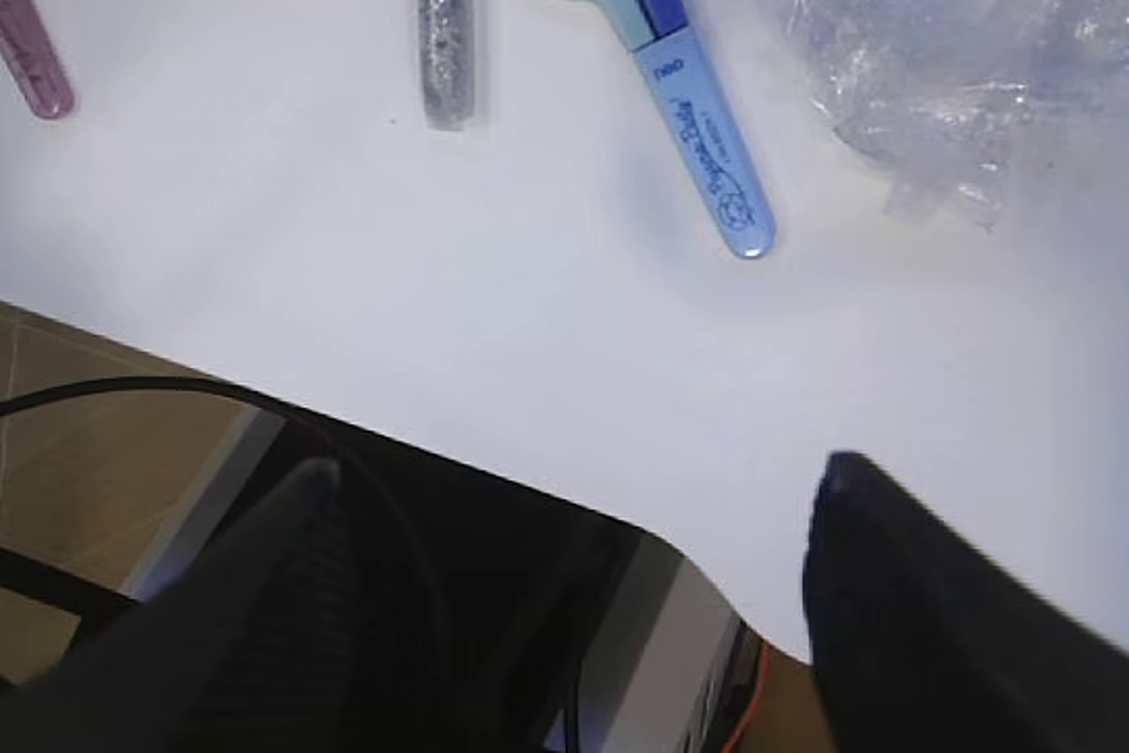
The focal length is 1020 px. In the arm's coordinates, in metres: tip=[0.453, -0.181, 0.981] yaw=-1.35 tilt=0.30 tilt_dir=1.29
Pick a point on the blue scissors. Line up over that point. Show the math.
Blue scissors: at (668, 17)
Going straight down, the gripper lands at: (728, 185)
Offset right in the image ≈ -0.019 m
Offset up in the image ≈ 0.046 m
Image right, in the arm's axes = (cos(yaw), sin(yaw)) = (cos(-1.35), sin(-1.35)) = (0.219, -0.976)
Image up, in the arm's axes = (-sin(yaw), cos(yaw)) = (0.976, 0.219)
Move = offset right · image right + offset up · image up = -0.019 · (0.219, -0.976) + 0.046 · (0.976, 0.219) = (0.041, 0.029) m
Target = tip + move = (0.453, -0.181) + (0.041, 0.029) = (0.494, -0.152) m
Length of the move = √(0.041² + 0.029²) = 0.050 m
Lined up before moving (within 0.02 m)? 0.050 ≥ 0.02, so no
